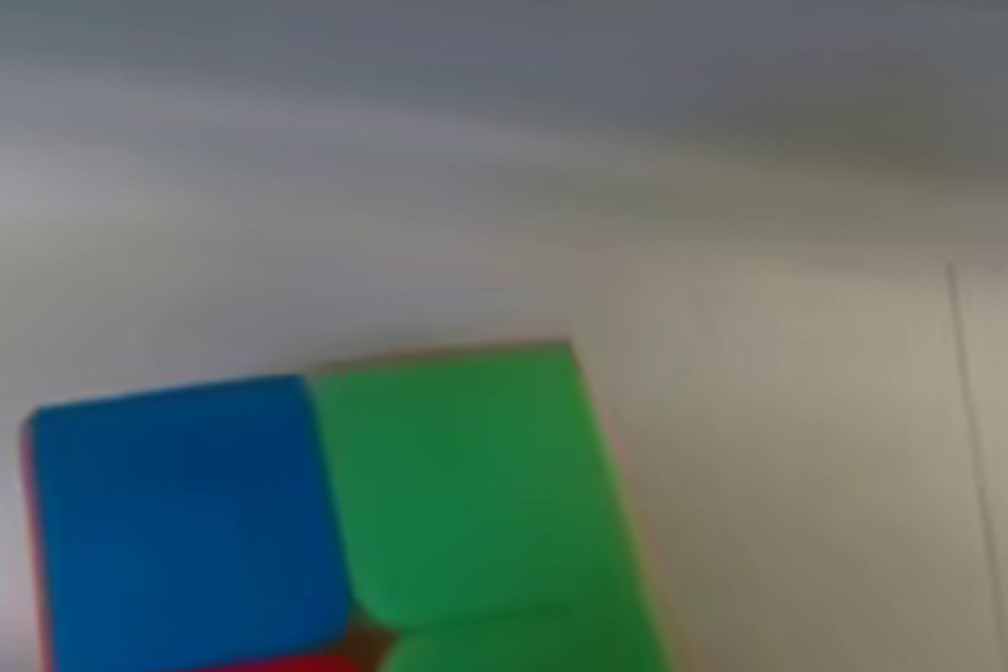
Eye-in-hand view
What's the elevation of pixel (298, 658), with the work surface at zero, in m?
0.052

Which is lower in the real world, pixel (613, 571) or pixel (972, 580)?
pixel (972, 580)

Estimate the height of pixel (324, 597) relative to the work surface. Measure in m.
0.052

